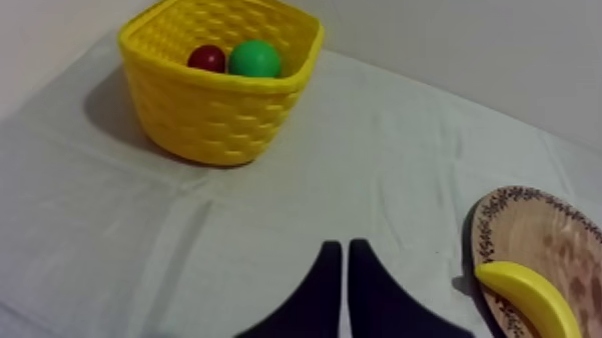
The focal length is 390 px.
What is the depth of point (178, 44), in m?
0.443
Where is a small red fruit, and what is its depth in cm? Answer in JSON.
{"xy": [206, 57], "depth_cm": 43.6}
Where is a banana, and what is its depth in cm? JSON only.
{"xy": [517, 283], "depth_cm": 32.6}
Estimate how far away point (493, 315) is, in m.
0.316
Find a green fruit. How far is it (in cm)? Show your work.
Location: (253, 59)
Edges: (229, 58), (279, 58)
Size in the image = 279 - 229 = 50 px
True size: about 6.1 cm
Depth = focal length * true size / size in the image = 390 * 6.1 / 50 = 47.6 cm
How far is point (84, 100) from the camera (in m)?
0.400
